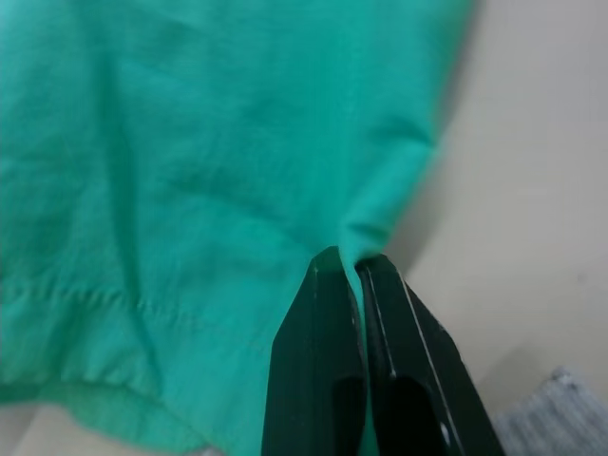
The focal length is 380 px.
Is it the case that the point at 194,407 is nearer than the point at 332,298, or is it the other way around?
the point at 332,298

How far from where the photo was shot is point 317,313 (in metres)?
0.066

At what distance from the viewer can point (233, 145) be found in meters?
0.099

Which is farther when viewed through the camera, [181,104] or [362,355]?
[181,104]

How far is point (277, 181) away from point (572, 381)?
0.087 meters

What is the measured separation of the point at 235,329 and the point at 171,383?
0.022 metres

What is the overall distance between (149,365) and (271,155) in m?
0.064

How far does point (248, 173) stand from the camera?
3.94 inches

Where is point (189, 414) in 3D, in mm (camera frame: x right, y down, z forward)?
(-29, 48, 95)

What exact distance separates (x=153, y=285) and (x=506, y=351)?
0.305ft

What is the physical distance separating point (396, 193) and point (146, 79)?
72mm

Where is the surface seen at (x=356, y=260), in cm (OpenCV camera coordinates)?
(1.1, 0.7, 7.8)

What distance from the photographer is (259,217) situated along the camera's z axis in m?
0.101

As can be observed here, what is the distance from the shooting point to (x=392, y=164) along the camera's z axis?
8.8 cm

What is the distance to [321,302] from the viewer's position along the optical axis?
0.068 m

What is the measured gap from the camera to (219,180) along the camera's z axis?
100mm

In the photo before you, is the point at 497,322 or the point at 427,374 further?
the point at 497,322

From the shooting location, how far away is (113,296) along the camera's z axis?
0.324ft

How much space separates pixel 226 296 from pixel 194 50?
0.217 ft

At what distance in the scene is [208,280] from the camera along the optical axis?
9.9 centimetres

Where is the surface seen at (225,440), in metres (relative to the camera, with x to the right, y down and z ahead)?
(-0.019, 0.053, 0.093)
